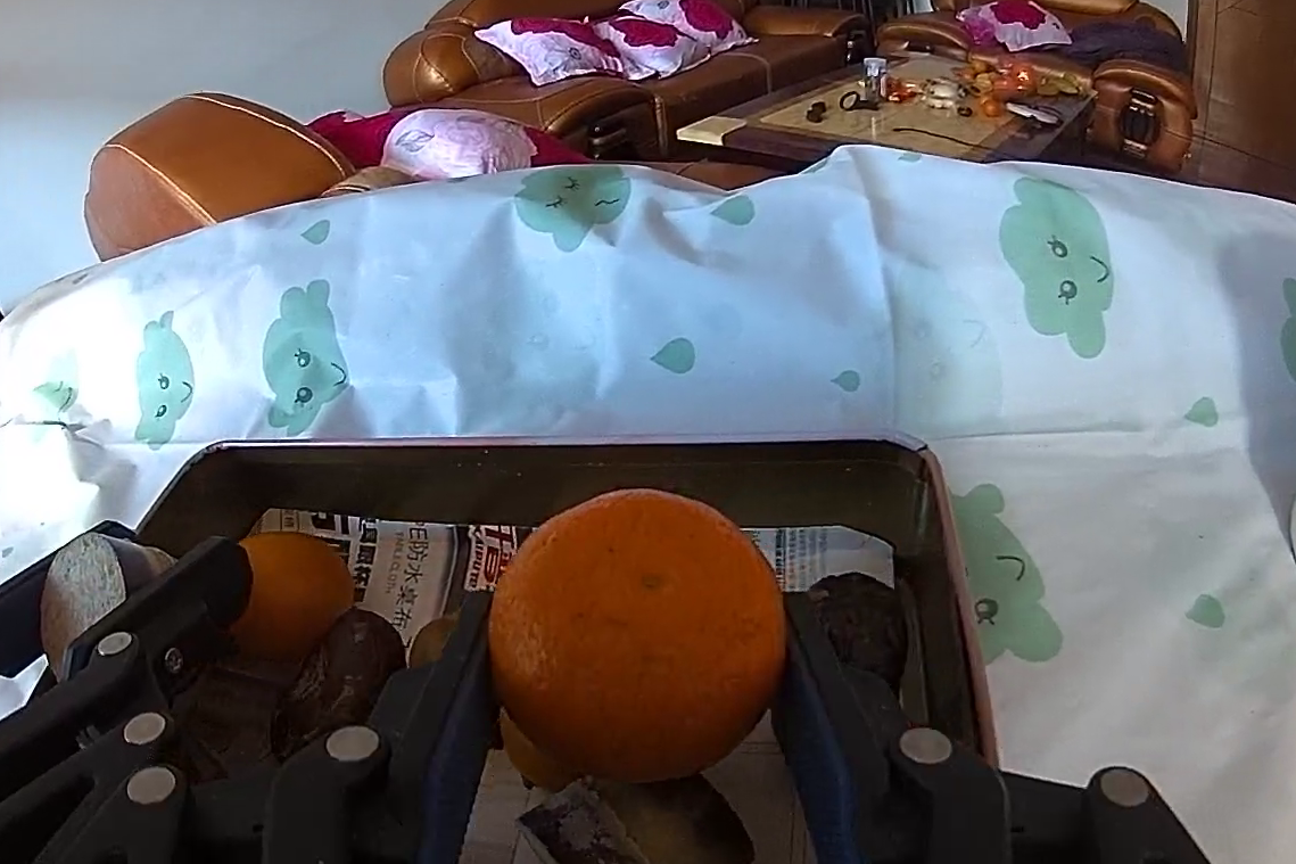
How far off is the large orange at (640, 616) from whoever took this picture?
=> Close to 9.5 centimetres.
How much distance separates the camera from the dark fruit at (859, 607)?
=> 13.4 centimetres, roughly.
